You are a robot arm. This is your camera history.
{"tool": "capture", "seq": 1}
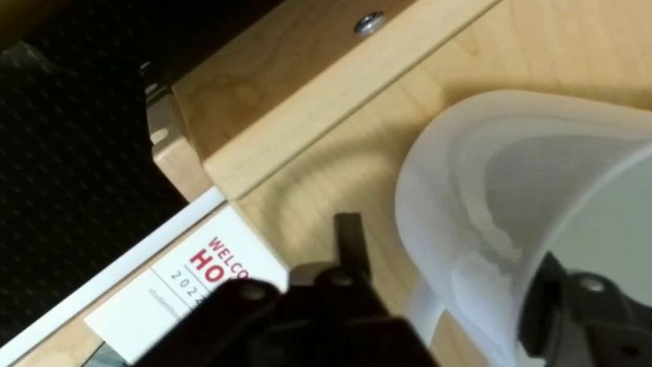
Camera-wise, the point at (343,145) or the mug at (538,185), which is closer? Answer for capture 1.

the mug at (538,185)

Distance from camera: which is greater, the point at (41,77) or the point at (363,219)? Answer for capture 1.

the point at (41,77)

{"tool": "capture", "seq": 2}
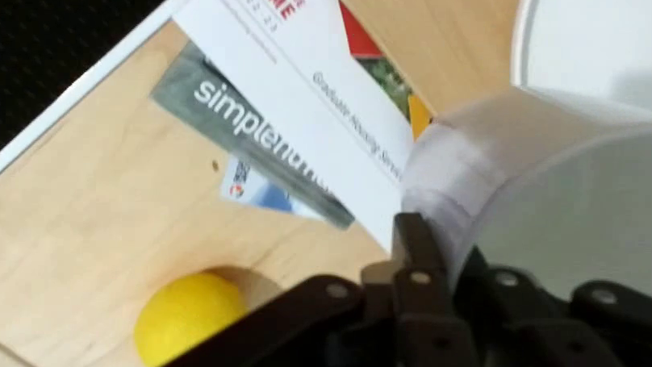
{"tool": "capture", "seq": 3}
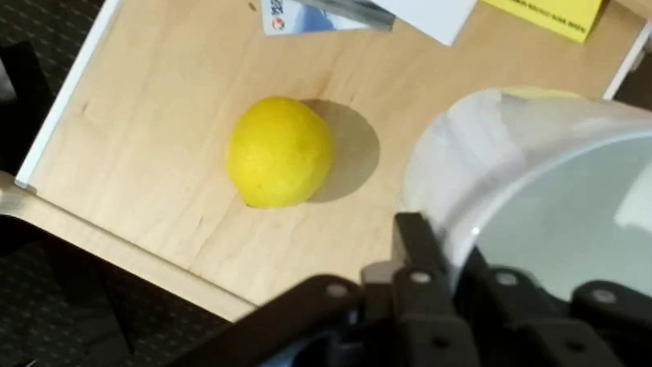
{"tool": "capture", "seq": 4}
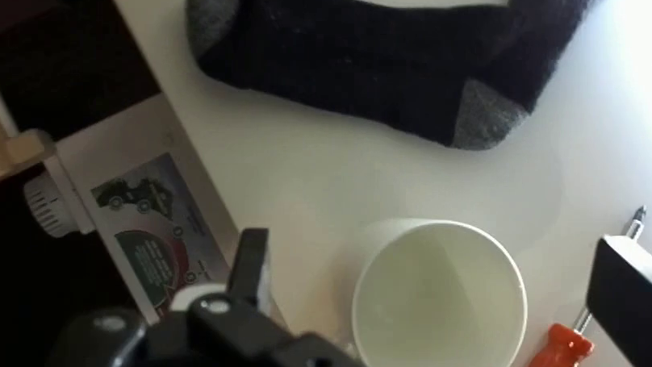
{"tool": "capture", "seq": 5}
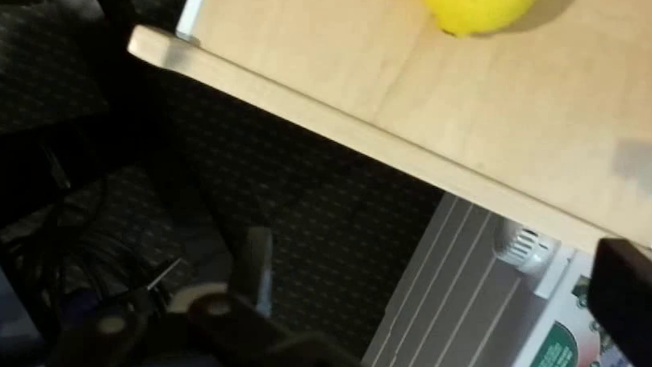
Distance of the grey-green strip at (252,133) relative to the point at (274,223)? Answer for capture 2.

~6.5 centimeters

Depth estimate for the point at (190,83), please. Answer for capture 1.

~32.2 centimeters

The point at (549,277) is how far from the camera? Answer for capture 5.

~50.5 centimeters

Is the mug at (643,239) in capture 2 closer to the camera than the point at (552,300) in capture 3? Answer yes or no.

no

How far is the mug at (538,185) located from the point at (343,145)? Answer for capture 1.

~8.2 centimeters

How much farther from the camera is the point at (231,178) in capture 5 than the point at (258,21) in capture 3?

73.7 centimeters

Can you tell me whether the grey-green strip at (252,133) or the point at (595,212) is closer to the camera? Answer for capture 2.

the point at (595,212)

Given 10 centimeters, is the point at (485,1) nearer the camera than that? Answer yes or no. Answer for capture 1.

no

